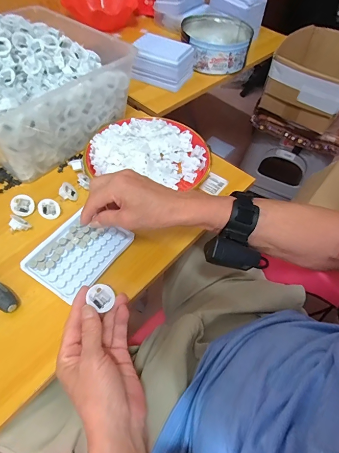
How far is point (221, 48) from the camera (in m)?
0.762
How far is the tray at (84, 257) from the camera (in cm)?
42.2
